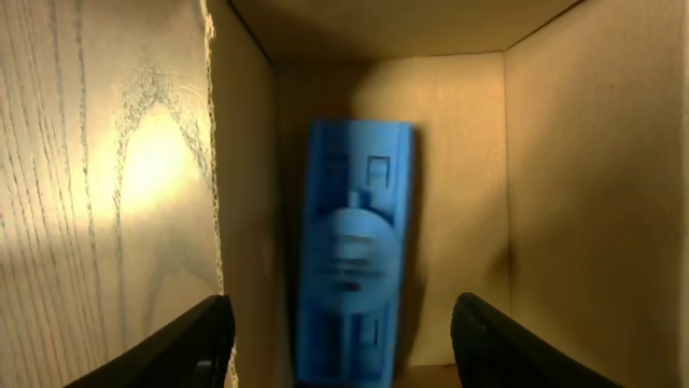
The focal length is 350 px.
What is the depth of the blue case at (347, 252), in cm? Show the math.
Physical size ≈ 5.0 cm
Edges: (303, 249), (403, 257)
Size in pixels = sqrt((403 - 303)^2 + (257 - 249)^2) = 100 px
Distance = focal length * physical size / size in pixels = 350 * 5.0 / 100 = 17.5 cm
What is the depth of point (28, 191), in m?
0.20
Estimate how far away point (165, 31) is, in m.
0.19
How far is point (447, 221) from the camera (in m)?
0.20
